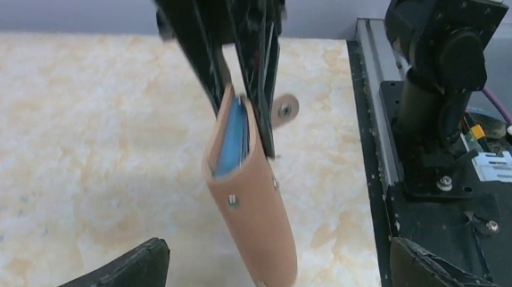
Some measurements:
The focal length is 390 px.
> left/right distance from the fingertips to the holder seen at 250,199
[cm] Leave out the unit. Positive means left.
1.3
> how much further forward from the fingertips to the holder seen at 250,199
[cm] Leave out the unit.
3.3
